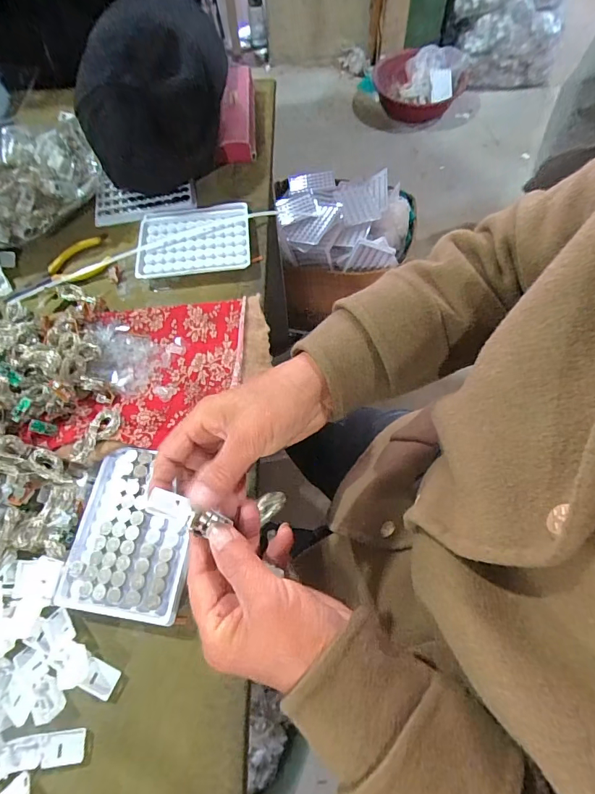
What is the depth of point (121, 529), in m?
0.331
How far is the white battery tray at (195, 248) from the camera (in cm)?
48.5
